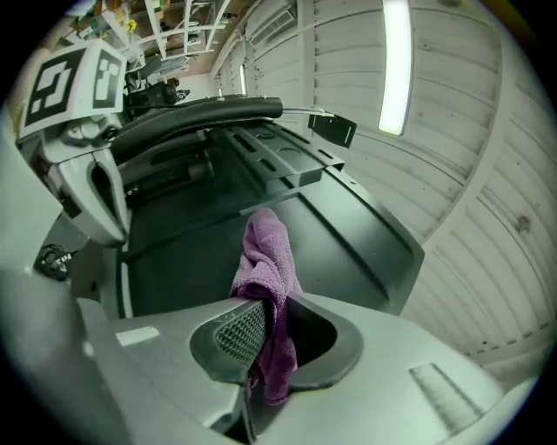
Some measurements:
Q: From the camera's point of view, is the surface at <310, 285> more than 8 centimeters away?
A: yes
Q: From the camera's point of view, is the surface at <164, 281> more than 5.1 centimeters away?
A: yes
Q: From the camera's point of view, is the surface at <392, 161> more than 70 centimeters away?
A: yes
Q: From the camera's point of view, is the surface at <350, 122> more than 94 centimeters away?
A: no
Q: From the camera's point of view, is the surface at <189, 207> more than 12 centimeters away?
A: yes
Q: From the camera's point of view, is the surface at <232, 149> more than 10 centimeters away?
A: yes
